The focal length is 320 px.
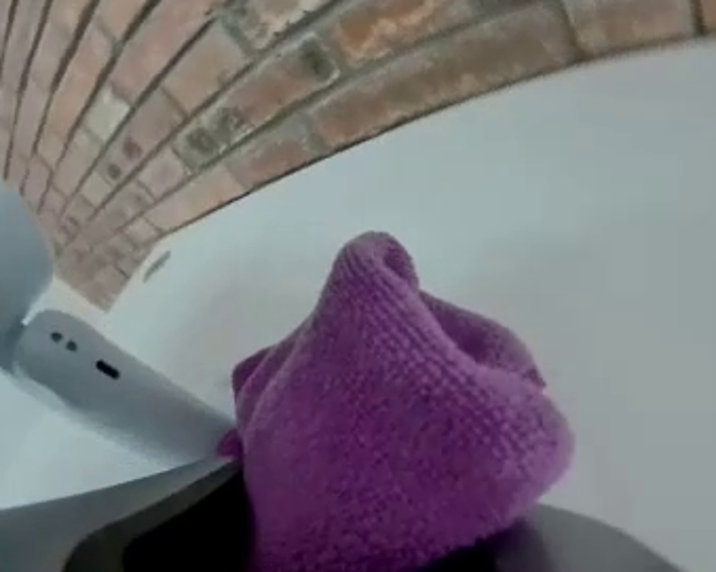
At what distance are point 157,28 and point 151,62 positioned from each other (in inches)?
1.66

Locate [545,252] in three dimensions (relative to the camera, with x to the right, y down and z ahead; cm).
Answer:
(9.9, -1.8, 16.2)

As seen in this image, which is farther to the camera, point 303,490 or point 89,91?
point 89,91

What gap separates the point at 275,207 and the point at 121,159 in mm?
287

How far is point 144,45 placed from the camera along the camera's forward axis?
246 millimetres

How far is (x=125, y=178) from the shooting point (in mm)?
410

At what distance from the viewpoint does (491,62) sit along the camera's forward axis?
0.771ft

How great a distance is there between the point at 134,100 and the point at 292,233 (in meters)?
0.280

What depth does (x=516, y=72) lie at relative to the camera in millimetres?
237

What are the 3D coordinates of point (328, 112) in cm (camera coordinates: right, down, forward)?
(-2.4, -17.3, 29.8)

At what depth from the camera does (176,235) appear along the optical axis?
1.571 feet

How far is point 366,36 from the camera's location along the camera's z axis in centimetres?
23.6

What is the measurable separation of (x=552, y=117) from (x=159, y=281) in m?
0.483

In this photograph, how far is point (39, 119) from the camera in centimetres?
32.1

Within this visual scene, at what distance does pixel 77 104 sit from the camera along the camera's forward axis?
30.4 centimetres

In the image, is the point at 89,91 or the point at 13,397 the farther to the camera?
the point at 13,397

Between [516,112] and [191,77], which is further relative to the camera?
[191,77]

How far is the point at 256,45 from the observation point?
0.815 ft

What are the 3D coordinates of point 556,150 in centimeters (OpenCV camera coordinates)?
(13.0, -8.5, 19.0)

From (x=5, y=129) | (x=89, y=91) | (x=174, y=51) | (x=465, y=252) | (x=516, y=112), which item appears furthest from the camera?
(x=5, y=129)

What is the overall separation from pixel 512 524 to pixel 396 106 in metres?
0.311

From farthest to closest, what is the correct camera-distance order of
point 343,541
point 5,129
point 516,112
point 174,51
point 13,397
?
point 13,397
point 5,129
point 174,51
point 516,112
point 343,541

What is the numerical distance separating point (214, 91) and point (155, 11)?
10.5cm
